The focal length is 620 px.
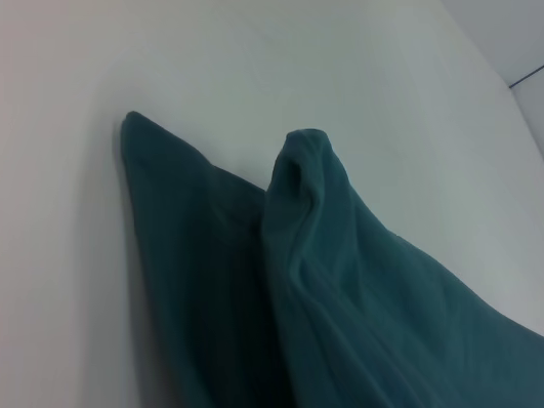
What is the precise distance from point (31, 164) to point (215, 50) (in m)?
0.17

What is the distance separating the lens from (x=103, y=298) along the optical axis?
0.19m

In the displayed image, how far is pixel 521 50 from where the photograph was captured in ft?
3.77

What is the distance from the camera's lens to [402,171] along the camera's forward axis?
489 millimetres

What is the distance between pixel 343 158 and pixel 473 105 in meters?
0.51

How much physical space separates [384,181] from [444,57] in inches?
18.56

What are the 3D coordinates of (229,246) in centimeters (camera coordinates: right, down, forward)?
(-1.7, 1.7, 24.9)

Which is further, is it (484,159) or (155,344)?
(484,159)

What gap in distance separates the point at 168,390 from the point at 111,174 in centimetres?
8.0

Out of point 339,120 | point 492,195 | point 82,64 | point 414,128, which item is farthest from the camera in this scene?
point 492,195

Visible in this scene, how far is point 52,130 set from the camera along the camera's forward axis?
21.3cm

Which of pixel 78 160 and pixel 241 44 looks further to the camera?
pixel 241 44

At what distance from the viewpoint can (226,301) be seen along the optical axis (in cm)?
23.3

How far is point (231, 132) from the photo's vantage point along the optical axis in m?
0.31

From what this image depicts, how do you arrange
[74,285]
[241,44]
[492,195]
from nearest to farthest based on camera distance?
1. [74,285]
2. [241,44]
3. [492,195]

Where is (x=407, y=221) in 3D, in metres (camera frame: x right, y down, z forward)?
(0.095, 0.013, 0.442)

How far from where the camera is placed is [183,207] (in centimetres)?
24.3

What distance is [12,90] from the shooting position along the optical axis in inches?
8.19

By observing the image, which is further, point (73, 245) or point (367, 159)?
point (367, 159)

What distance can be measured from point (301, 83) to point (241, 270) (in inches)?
7.96

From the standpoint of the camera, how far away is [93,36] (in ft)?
0.85

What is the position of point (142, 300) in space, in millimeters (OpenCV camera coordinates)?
(-43, 32, 205)

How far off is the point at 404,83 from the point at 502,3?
0.55 meters
